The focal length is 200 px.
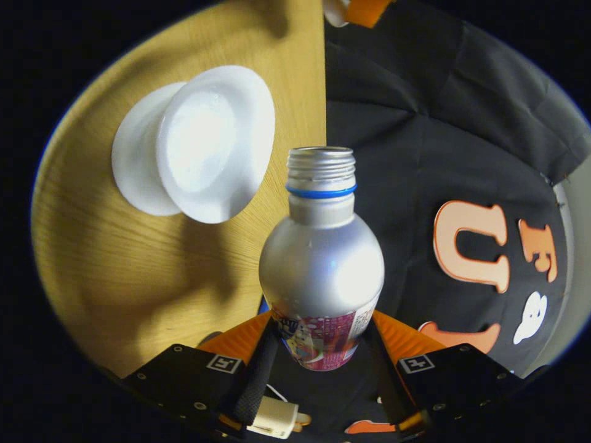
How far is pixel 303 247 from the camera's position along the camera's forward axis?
7.8 centimetres

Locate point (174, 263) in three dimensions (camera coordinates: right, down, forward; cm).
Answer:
(-11.3, 4.2, 15.5)

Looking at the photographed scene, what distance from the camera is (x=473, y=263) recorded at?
0.371 metres

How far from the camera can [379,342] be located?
0.282ft

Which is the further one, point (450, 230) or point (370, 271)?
point (450, 230)

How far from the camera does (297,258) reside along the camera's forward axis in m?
0.077

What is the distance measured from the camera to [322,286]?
0.240 ft

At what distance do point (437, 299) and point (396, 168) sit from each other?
0.471 m

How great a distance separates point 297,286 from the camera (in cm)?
7.6

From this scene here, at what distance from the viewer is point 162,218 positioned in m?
0.137

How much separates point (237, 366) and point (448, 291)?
1.715ft

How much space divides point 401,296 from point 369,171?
43.5 centimetres

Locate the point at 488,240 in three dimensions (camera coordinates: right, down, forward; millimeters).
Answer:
(583, 61, 386)

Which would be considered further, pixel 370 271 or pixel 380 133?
pixel 380 133

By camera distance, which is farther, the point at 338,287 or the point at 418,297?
the point at 418,297

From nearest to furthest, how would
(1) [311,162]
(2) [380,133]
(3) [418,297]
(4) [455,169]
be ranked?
(1) [311,162] → (3) [418,297] → (4) [455,169] → (2) [380,133]

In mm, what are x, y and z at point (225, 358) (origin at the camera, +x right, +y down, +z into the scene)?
(-37, 73, 69)

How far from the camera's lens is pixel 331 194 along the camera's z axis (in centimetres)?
7.3

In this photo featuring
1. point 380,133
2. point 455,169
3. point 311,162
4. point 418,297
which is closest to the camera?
point 311,162

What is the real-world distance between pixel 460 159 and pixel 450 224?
0.327 meters

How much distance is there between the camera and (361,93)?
59.8 centimetres

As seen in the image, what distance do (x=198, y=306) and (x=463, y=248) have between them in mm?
615

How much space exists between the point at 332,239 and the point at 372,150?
663 mm
